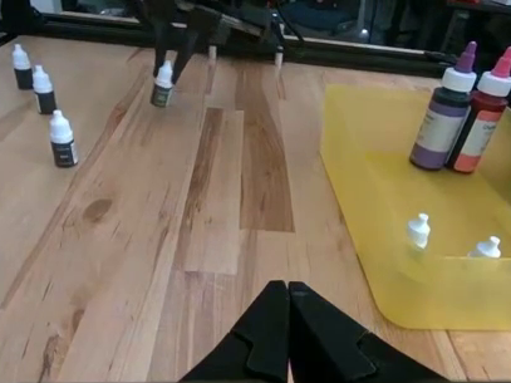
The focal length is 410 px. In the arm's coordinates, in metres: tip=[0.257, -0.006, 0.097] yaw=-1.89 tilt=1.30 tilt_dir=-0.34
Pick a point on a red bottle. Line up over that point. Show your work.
Red bottle: pixel (486, 112)
Going straight down, the gripper lands: below the image
Offset right in the image ≈ 0.226 m
Offset up in the image ≈ 0.300 m
Image right, in the arm's axes = (cos(yaw), sin(yaw)) = (cos(-1.89), sin(-1.89)) = (-0.314, -0.949)
Image up, in the arm's axes = (-sin(yaw), cos(yaw)) = (0.949, -0.314)
Move = offset right · image right + offset up · image up = 0.226 · (-0.314, -0.949) + 0.300 · (0.949, -0.314) = (0.214, -0.309) m
New position = tip + move = (0.257, -0.006) + (0.214, -0.309) = (0.471, -0.315) m
Distance to move = √(0.214² + (-0.309)²) = 0.376 m
Already lined up (within 0.02 m)? 0.376 ≥ 0.02, so no
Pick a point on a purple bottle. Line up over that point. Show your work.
Purple bottle: pixel (441, 113)
Going straight down, the gripper lands: below the image
Offset right in the image ≈ 0.184 m
Offset up in the image ≈ 0.302 m
Image right, in the arm's axes = (cos(yaw), sin(yaw)) = (cos(-1.89), sin(-1.89)) = (-0.314, -0.949)
Image up, in the arm's axes = (-sin(yaw), cos(yaw)) = (0.949, -0.314)
Move = offset right · image right + offset up · image up = 0.184 · (-0.314, -0.949) + 0.302 · (0.949, -0.314) = (0.229, -0.269) m
New position = tip + move = (0.257, -0.006) + (0.229, -0.269) = (0.486, -0.275) m
Distance to move = √(0.229² + (-0.269)²) = 0.353 m
Already lined up (within 0.02 m)? 0.353 ≥ 0.02, so no
